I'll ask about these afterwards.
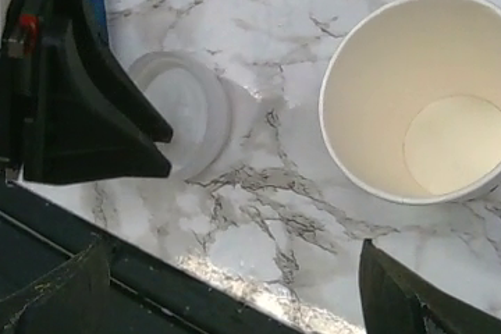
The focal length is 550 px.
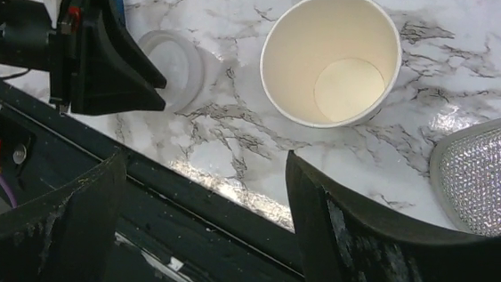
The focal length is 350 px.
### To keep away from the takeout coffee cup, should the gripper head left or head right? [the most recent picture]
left

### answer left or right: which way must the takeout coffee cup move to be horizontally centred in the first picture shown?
left

